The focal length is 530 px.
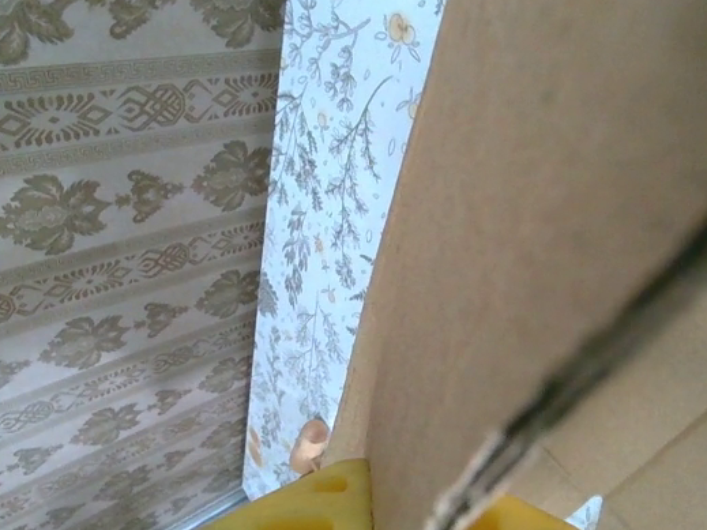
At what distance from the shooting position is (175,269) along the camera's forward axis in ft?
1.541

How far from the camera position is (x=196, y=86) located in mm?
371

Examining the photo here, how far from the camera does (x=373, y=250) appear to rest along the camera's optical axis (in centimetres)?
35.4

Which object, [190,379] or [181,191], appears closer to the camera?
[181,191]

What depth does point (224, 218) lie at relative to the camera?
18.34 inches

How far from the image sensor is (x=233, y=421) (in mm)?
718

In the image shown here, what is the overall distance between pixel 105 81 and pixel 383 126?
0.572 feet

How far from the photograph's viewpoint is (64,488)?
0.586 m

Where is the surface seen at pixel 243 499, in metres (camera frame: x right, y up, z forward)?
(-0.180, -0.382, 0.860)

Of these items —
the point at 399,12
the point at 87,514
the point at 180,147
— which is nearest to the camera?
the point at 399,12

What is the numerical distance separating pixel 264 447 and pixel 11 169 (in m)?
0.459

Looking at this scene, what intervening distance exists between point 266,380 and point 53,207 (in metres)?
0.303

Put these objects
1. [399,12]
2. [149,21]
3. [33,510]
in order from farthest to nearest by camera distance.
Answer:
[33,510]
[149,21]
[399,12]

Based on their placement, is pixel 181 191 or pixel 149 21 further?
pixel 181 191

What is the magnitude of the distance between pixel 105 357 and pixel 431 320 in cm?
48.8

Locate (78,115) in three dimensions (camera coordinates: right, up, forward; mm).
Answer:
(-171, 93, 337)

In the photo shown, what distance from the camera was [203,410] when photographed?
0.654 m

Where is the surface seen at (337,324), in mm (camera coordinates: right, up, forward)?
(-13, -48, 424)

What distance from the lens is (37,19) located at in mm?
291

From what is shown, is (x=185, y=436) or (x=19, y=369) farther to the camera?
(x=185, y=436)

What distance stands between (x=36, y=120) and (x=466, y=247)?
0.340 m

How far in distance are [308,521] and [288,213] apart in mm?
373

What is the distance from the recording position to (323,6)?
32.0cm
